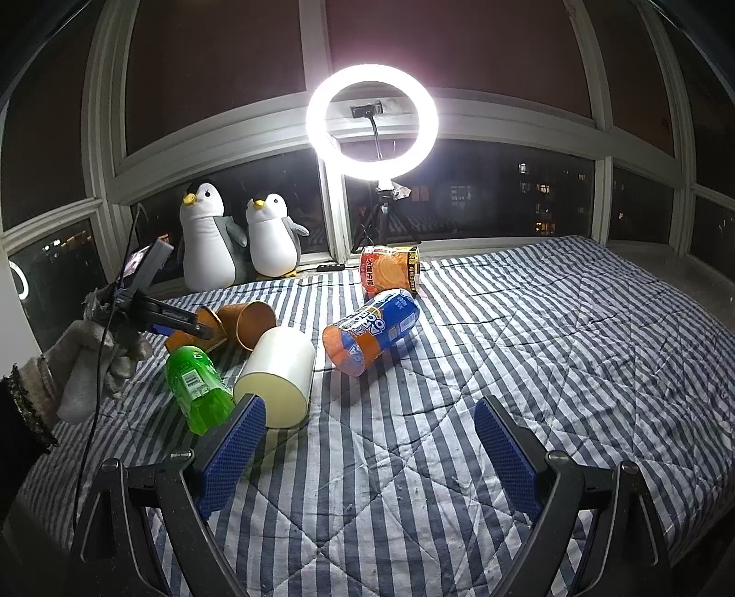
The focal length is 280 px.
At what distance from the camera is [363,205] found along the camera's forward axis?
680 mm

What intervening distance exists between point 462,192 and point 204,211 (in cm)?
67.3

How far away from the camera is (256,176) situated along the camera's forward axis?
64.7cm

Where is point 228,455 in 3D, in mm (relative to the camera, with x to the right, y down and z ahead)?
(-48, 47, 80)

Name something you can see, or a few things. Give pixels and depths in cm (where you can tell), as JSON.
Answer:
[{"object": "ring light", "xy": [372, 122]}, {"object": "orange packet", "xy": [391, 271], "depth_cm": 47.6}, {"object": "blue-orange can", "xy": [370, 331], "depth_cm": 32.1}]

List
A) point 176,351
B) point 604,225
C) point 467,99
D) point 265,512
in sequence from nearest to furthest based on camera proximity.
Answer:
1. point 265,512
2. point 176,351
3. point 467,99
4. point 604,225

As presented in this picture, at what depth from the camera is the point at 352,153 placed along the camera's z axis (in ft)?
1.979

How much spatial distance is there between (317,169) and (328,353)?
53.2cm

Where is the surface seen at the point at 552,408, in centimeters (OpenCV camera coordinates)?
(19.4, 9.5, 24.3)

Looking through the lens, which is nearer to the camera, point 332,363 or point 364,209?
point 332,363

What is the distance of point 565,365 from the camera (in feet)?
0.956

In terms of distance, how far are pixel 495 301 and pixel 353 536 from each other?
414 mm

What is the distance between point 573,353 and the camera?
1.001ft

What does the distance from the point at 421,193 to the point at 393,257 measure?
33.2 cm

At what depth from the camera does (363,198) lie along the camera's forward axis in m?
0.681

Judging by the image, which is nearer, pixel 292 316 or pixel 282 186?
pixel 292 316

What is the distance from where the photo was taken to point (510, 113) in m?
0.536

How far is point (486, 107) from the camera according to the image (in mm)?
532
